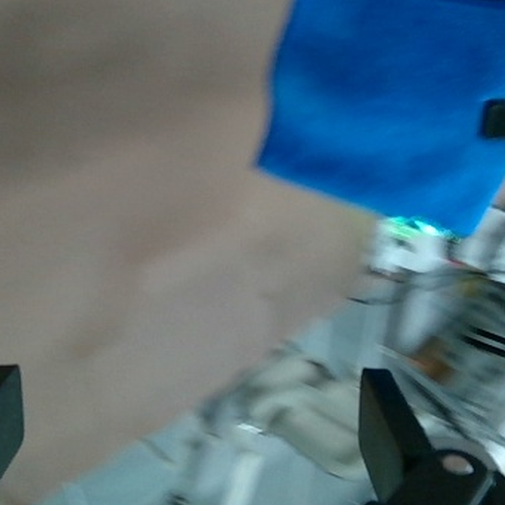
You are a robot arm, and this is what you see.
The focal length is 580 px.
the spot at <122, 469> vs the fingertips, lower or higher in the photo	lower
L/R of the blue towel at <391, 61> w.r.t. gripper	right
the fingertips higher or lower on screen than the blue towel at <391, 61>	lower
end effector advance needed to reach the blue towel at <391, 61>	22.0 centimetres
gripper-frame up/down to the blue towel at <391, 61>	12.4 centimetres up
